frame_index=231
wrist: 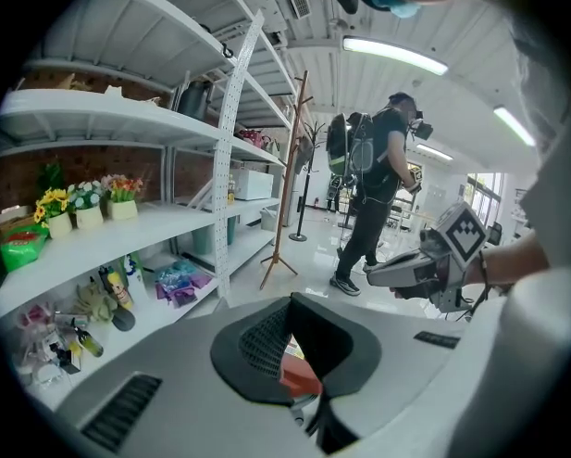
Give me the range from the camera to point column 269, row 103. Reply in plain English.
Point column 269, row 103 has a depth from the camera of 85.6 cm.
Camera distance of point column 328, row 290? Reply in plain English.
The image puts point column 328, row 290 at a depth of 113.0 cm.
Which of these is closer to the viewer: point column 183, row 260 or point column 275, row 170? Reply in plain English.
The nearer to the camera, of point column 183, row 260 and point column 275, row 170, is point column 183, row 260.
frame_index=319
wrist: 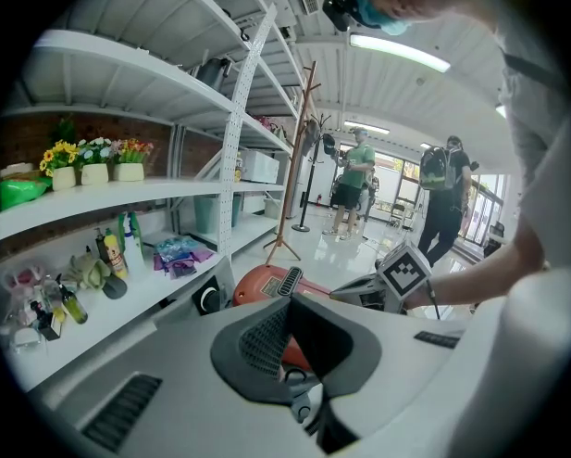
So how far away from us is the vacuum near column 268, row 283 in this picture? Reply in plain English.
The vacuum near column 268, row 283 appears at a camera distance of 32.2 cm.
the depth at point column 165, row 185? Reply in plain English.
The distance between the lens and point column 165, row 185 is 41.3 cm.
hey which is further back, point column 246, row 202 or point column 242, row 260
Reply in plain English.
Of point column 246, row 202 and point column 242, row 260, the one farther from the camera is point column 246, row 202.
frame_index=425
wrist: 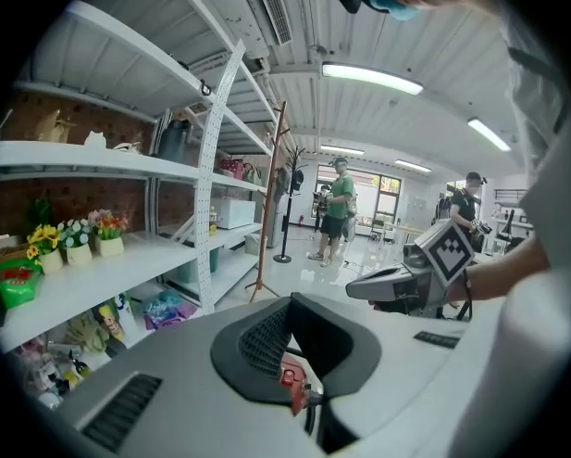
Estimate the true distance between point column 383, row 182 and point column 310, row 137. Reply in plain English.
The actual distance between point column 383, row 182 and point column 310, row 137 is close to 326.2 cm.
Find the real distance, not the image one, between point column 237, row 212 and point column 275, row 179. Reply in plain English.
The real-world distance between point column 237, row 212 and point column 275, row 179 is approximately 46.7 cm.
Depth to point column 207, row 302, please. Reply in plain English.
From the lens, point column 207, row 302 is about 81.7 cm away.
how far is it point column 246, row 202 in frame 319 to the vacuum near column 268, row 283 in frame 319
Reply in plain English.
A straight line from point column 246, row 202 in frame 319 to the vacuum near column 268, row 283 in frame 319 would be 188.6 cm long.
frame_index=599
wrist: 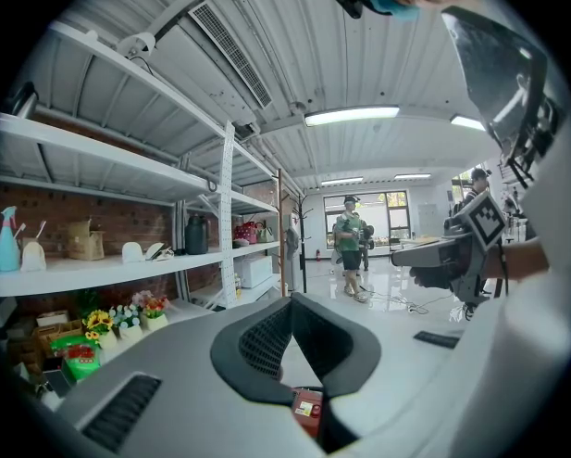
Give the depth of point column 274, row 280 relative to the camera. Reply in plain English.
Seen from the camera, point column 274, row 280 lies at a depth of 158.6 cm.
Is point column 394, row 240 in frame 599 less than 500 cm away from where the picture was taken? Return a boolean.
true
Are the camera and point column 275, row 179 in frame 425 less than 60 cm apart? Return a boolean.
false
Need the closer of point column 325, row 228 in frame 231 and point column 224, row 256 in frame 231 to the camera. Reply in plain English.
Looking at point column 325, row 228 in frame 231 and point column 224, row 256 in frame 231, what sits nearer the lens is point column 224, row 256 in frame 231.
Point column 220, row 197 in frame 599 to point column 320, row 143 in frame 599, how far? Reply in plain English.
The Euclidean distance from point column 220, row 197 in frame 599 to point column 320, row 143 in frame 599 measures 255.1 cm.
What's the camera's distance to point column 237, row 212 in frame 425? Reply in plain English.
The depth of point column 237, row 212 in frame 425 is 120.8 cm.
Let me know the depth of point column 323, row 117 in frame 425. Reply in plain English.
Along the camera's viewing axis, point column 323, row 117 in frame 425 is 252.8 cm out.
